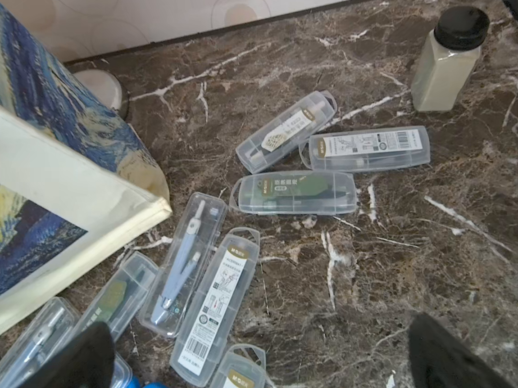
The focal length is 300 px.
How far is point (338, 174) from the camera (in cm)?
32.9
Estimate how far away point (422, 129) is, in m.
0.333
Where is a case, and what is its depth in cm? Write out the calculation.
Position in the image: (208, 322)
Edges: (193, 295), (236, 312)
Apparent size = sqrt((236 - 193)^2 + (312 - 295)^2) = 46 px
Physical size: about 4.6 cm
Depth = focal length * physical size / apparent size = 300 * 4.6 / 46 = 30.0 cm
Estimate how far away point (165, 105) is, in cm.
44.6
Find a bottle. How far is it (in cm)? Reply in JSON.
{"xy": [451, 48], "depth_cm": 28.1}
